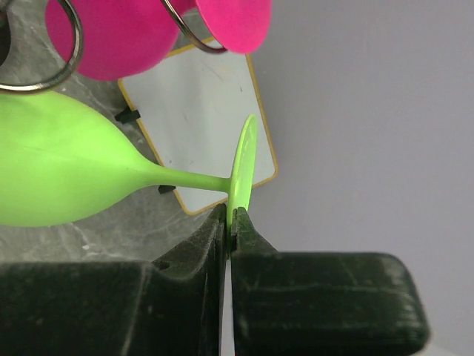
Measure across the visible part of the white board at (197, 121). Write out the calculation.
Actual size ~ 21.0 cm
Endpoints: (145, 135), (261, 105)
Size in pixels = sqrt((261 - 145)**2 + (135 - 105)**2) = 120 px
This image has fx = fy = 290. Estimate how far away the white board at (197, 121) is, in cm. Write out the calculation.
Distance from the camera = focal length * actual size / size in pixels = 290 * 21.0 / 120 = 50.8 cm
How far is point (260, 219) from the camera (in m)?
0.73
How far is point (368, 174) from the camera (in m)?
0.52
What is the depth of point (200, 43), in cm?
16.3
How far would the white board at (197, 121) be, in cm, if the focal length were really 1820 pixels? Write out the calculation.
Distance from the camera = focal length * actual size / size in pixels = 1820 * 21.0 / 120 = 318.5 cm
